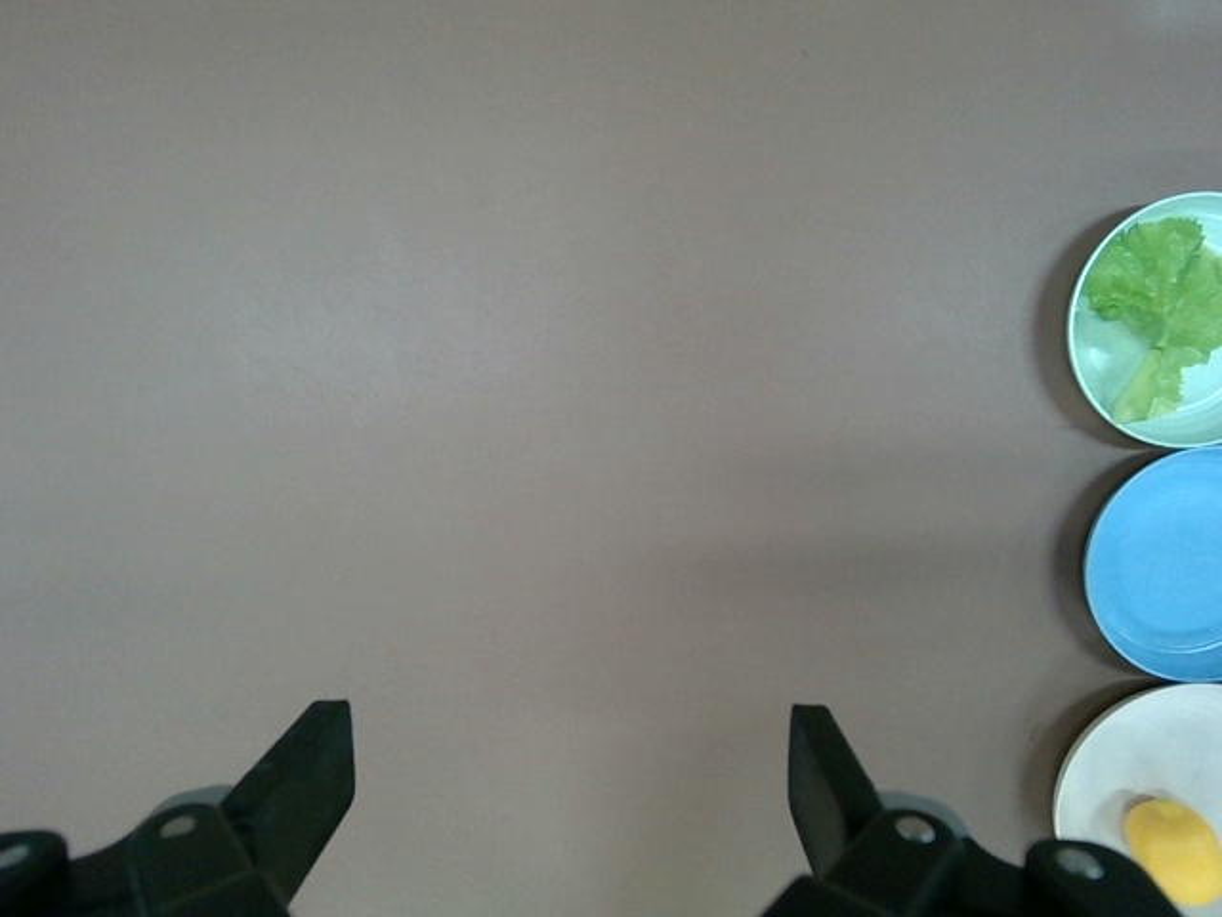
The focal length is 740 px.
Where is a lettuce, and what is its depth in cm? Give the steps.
Position in the image: (1156, 277)
Edges: (1140, 225), (1181, 399)
Span in pixels = √((1181 - 1140)² + (399 - 225)²) = 179 px
Real span ≈ 14.6 cm
Distance = focal length · real span / span in pixels = 740 · 14.6 / 179 = 60.4 cm
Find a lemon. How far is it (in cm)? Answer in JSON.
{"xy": [1173, 841], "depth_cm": 60.7}
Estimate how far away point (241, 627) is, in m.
0.64
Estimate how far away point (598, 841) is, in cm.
65.7
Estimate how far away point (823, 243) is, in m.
0.60
